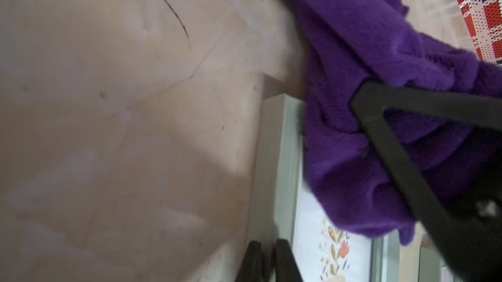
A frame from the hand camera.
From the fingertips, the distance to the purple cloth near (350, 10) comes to 11.6 centimeters.
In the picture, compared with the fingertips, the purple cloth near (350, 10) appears higher.
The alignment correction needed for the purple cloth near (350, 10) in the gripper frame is 4.1 centimeters to the right and 9.6 centimeters up.
